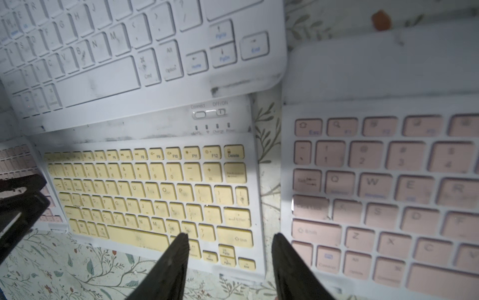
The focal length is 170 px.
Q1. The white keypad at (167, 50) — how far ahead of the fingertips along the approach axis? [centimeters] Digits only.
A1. 4.9

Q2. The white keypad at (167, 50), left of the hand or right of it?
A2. left

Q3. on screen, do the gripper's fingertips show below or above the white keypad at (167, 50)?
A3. below

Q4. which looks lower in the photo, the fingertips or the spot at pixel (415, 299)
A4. the spot at pixel (415, 299)

